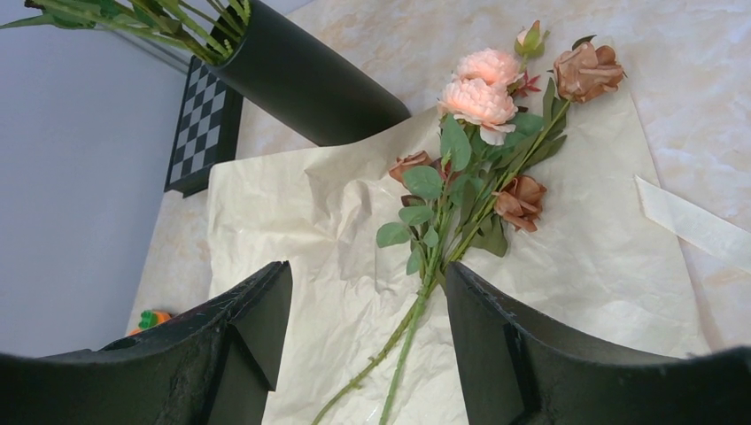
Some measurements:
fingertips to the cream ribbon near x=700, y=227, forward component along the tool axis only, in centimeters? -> That'd be 8.3 centimeters.
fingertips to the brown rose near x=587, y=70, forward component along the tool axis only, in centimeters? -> That'd be 18.5 centimeters.
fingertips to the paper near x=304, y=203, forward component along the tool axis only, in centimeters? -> That'd be 21.6 centimeters.
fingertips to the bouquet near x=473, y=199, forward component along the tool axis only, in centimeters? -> That'd be 16.3 centimeters.
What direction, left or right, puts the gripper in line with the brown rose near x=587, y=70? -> The answer is right.
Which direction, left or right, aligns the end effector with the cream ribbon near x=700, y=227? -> Right for the cream ribbon near x=700, y=227.
